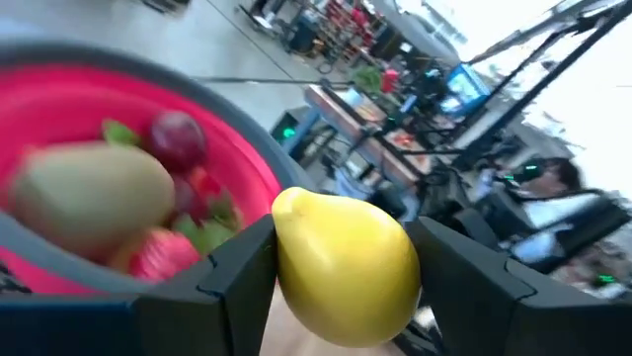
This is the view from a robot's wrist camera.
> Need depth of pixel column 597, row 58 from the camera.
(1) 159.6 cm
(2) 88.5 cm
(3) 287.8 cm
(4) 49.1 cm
(3)
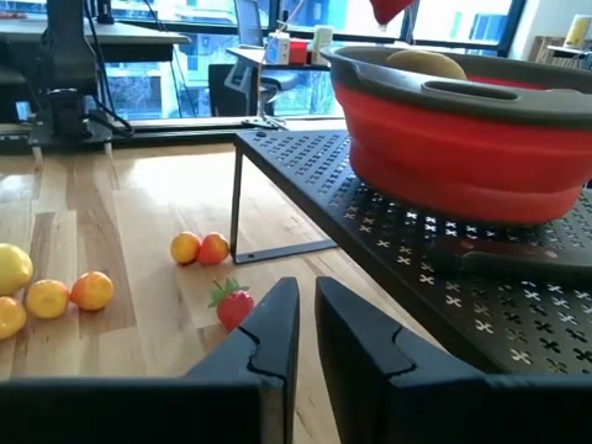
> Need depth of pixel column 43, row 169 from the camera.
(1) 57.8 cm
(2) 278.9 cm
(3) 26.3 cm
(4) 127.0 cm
(1)
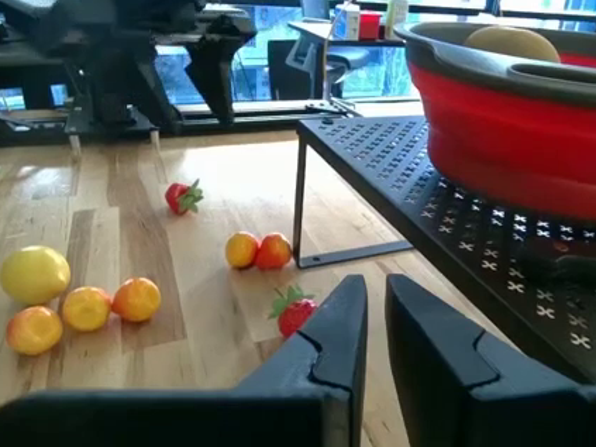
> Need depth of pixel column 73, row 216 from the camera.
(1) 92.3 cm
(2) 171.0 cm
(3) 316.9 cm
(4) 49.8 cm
(4)
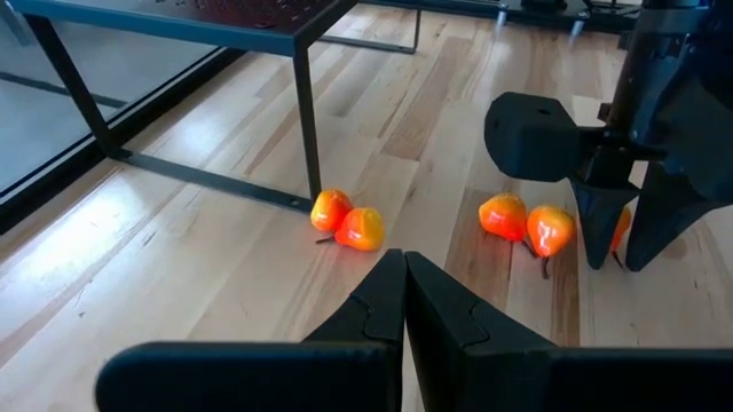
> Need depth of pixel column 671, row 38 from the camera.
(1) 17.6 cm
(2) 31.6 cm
(1)
